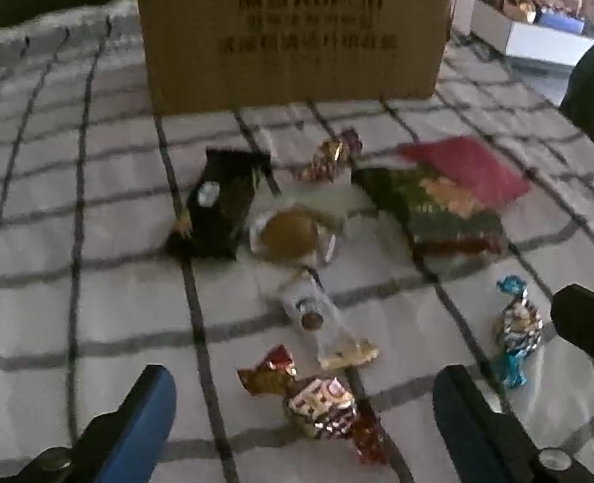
<question>how much deeper in the frame is the surface at 422,106 than the surface at 142,459
[mm]</question>
<answer>266</answer>
<question>Which is nearest the camera out of the surface at 281,350 and the surface at 196,287?</question>
<answer>surface at 281,350</answer>
<question>Judging by depth only, is the surface at 556,243 nearer to the viewer than the surface at 185,367? (yes/no)</question>
<answer>no</answer>
<question>How much distance separates the camera from the surface at 67,374 (mm)?</question>
<answer>171</answer>
<question>Work out how far the surface at 281,350 is from the surface at 142,459. [mm]</question>
<answer>88</answer>
